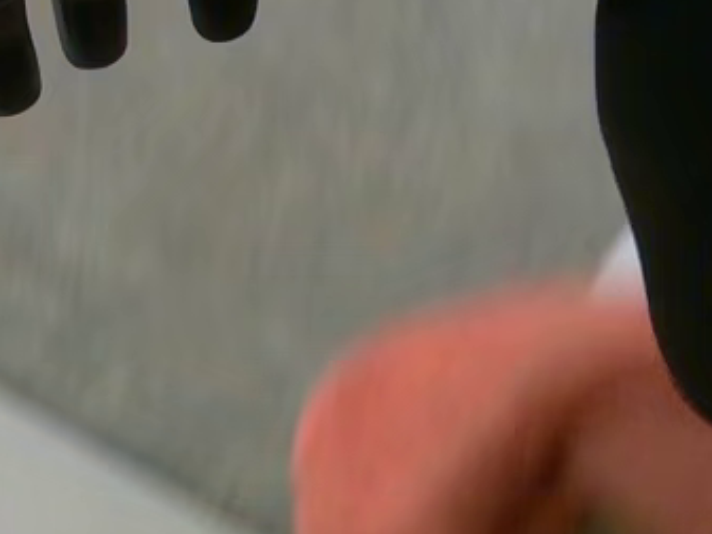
measured depth of the spot at pixel 265,414 - 629 mm
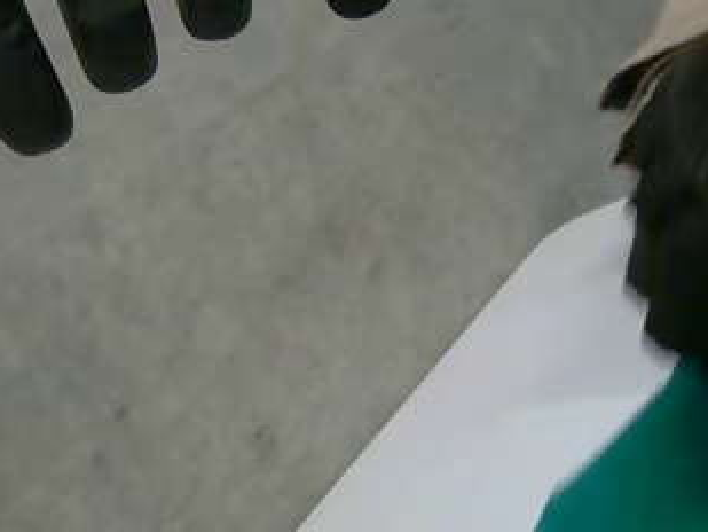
measured depth of the spot at pixel 498,257 - 955 mm
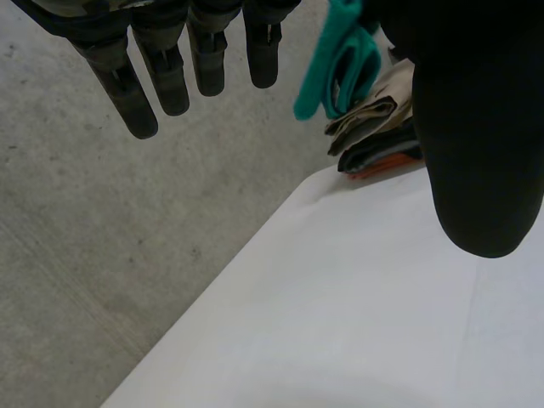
measured depth of the spot at pixel 282,242 - 676 mm
